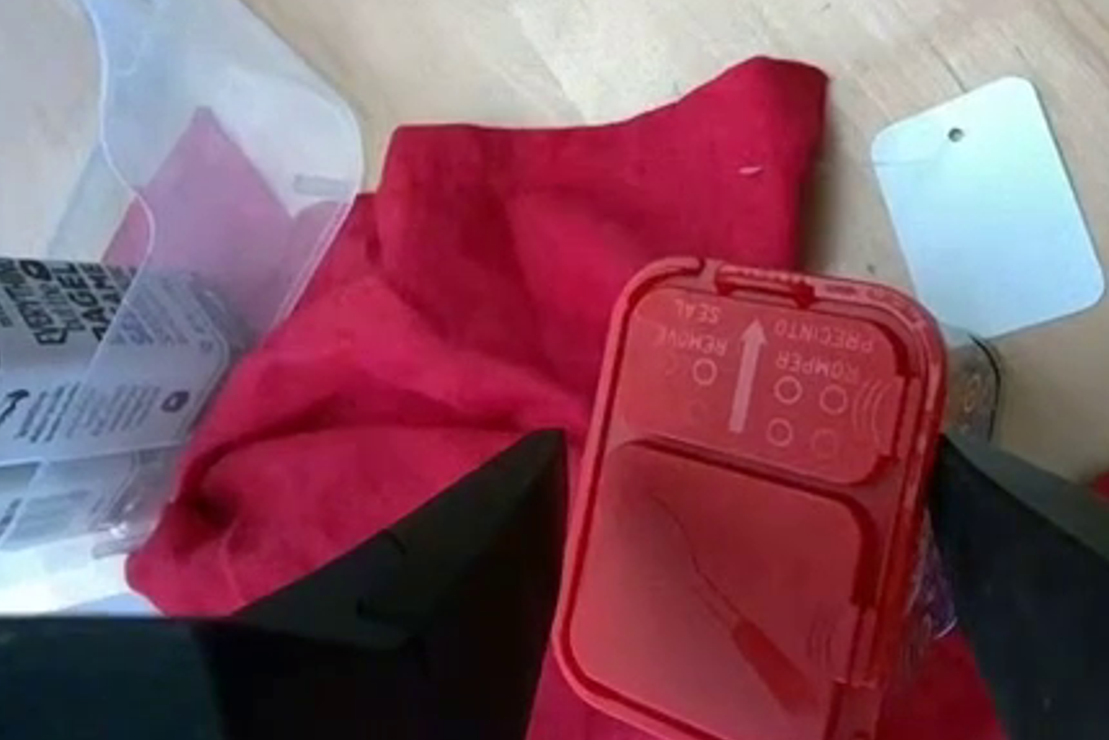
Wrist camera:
How about the white tag, does it exceed 2 cm across? True or false?
Answer:
true
Which object, the small red tin or the white tag, has more distance to the camera?
Answer:
the white tag
wondering how long the white tag is
A rough figure will do.
Answer:
5 cm
